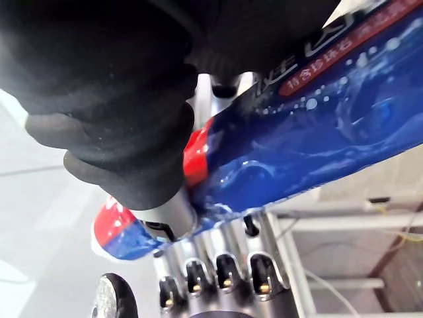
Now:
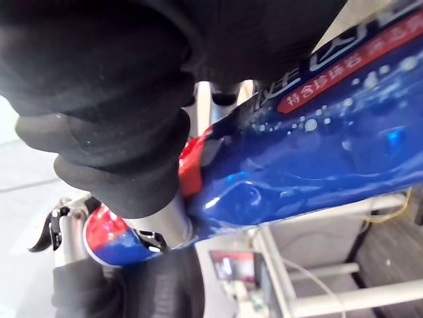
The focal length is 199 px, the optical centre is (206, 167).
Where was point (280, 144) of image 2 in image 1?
moved
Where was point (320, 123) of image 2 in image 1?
moved
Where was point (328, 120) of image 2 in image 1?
moved
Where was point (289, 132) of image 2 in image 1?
moved
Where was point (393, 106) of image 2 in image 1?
moved
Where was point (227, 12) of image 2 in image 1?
on the gripper
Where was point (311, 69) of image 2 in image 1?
moved
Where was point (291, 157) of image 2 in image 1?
moved
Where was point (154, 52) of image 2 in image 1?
on the gripper
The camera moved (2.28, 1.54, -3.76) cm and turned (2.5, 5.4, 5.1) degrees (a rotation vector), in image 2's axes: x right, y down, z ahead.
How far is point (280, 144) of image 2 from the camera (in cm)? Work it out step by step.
Match in image 1: it moved, so can't triangulate
Estimated depth ≈ 8.6 cm
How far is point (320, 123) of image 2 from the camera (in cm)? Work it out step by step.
Match in image 1: it moved, so can't triangulate
Estimated depth ≈ 7.8 cm
